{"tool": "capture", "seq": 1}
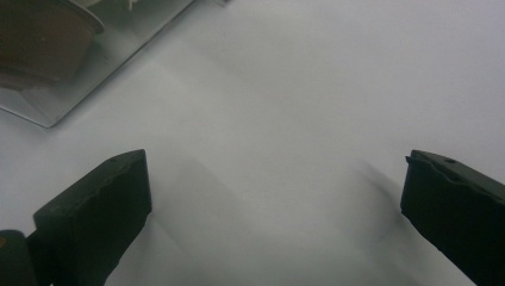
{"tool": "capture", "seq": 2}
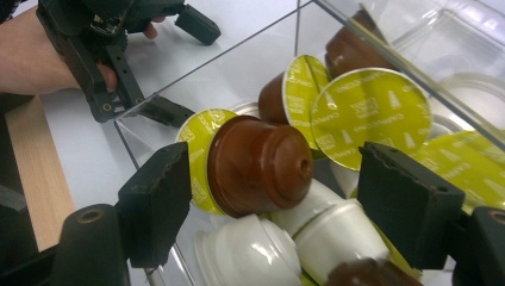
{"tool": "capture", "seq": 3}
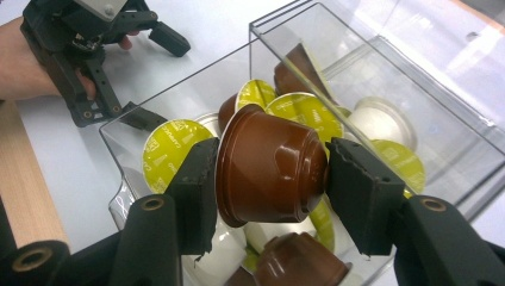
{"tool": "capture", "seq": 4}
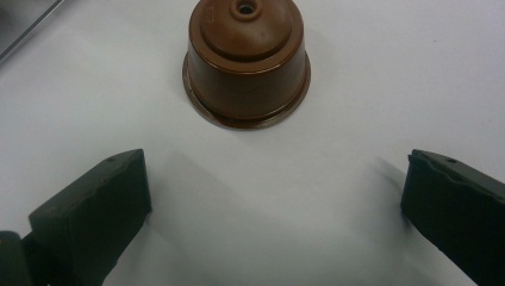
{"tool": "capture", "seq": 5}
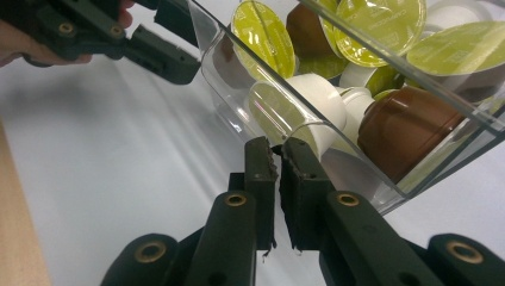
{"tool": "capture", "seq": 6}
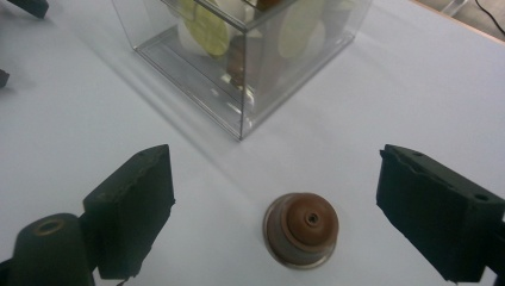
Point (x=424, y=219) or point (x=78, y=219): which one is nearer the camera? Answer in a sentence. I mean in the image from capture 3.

Comparing point (x=424, y=219) and point (x=78, y=219), the smaller distance from the camera belongs to point (x=424, y=219).

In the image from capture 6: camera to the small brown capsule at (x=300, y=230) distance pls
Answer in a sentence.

Judging by eye, the small brown capsule at (x=300, y=230) is 15.6 centimeters from the camera.

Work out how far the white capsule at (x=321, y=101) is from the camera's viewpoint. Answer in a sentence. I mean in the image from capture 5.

The white capsule at (x=321, y=101) sits 12.3 centimeters from the camera.

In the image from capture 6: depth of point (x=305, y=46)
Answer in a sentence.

From where the picture was taken, point (x=305, y=46) is about 20.6 centimeters away.

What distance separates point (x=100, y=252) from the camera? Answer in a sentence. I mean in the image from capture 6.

Point (x=100, y=252) has a depth from the camera of 6.4 centimeters.

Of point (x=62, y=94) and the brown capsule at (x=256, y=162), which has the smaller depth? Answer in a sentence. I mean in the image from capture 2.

Between point (x=62, y=94) and the brown capsule at (x=256, y=162), the one closer to the camera is the brown capsule at (x=256, y=162).

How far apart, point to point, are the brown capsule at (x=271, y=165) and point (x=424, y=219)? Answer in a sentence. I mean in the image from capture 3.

Going straight from the brown capsule at (x=271, y=165) to point (x=424, y=219) covers 4.4 centimeters.

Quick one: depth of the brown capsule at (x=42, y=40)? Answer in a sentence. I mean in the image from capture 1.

Judging by eye, the brown capsule at (x=42, y=40) is 9.1 centimeters from the camera.

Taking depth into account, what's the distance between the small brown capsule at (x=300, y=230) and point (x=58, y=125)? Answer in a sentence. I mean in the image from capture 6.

Point (x=58, y=125) lies at a distance from the small brown capsule at (x=300, y=230) of about 21.3 centimeters.

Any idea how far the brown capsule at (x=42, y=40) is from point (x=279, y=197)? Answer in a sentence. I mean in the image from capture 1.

Going straight from the brown capsule at (x=42, y=40) to point (x=279, y=197) covers 10.3 centimeters.

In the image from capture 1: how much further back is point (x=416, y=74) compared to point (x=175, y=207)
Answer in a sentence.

Compared with point (x=175, y=207), point (x=416, y=74) is farther from the lens by 2.1 centimeters.

